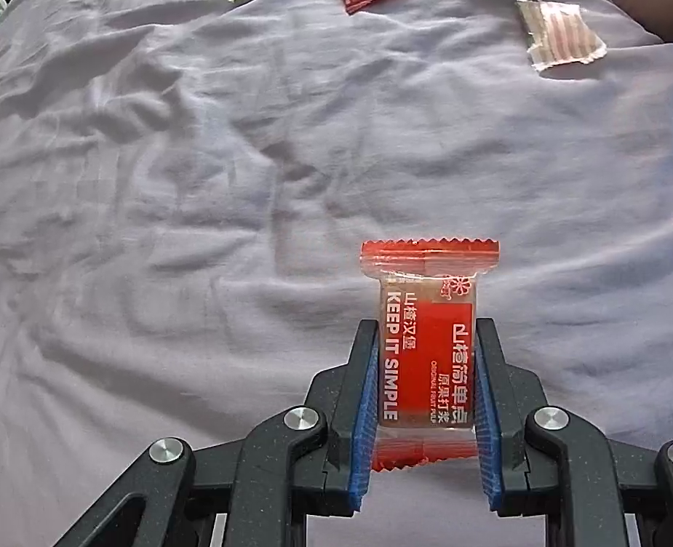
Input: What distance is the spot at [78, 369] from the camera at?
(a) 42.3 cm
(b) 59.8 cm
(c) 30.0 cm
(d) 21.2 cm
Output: (d)
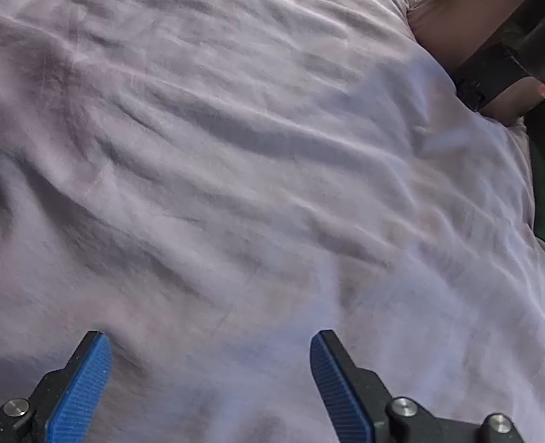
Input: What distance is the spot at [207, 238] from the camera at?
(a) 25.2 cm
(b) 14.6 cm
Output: (b)
